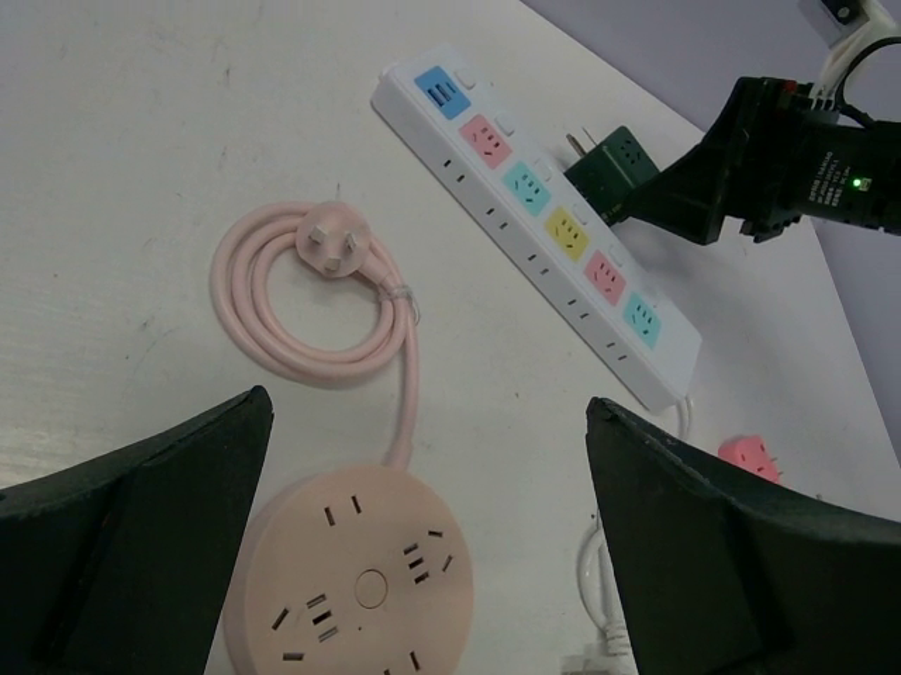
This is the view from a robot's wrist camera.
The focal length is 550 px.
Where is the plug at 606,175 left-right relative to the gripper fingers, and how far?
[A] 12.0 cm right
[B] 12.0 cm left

[A] 12.0 cm right

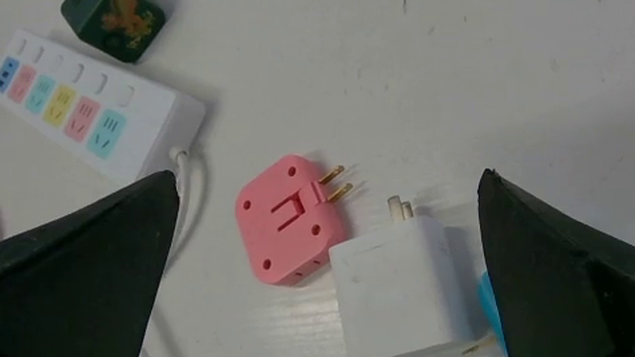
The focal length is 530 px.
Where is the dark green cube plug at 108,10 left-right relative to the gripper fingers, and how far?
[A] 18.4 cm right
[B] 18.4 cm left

[B] 18.4 cm left

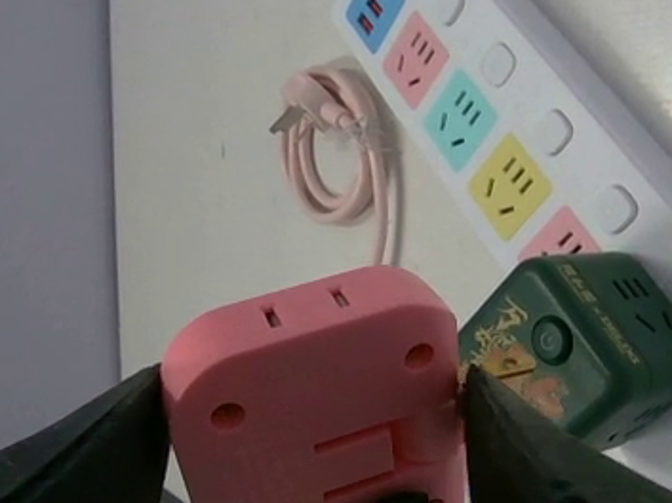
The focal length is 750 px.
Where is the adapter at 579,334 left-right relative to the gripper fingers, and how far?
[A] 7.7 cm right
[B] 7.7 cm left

[A] 7.7 cm right

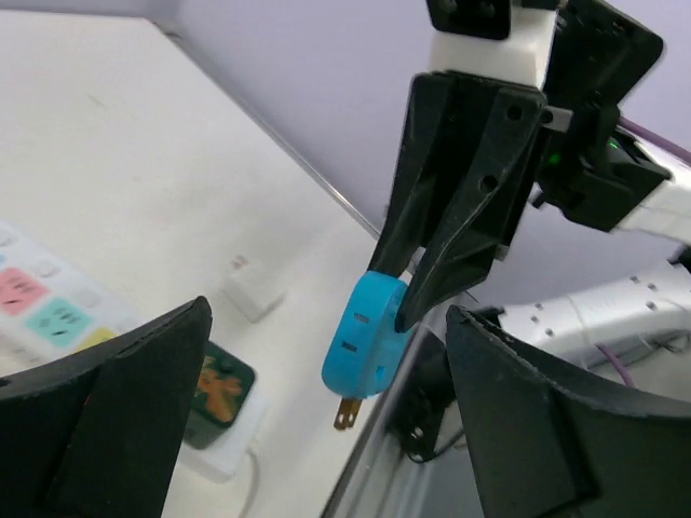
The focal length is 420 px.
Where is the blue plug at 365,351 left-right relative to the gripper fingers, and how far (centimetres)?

1.5 cm right

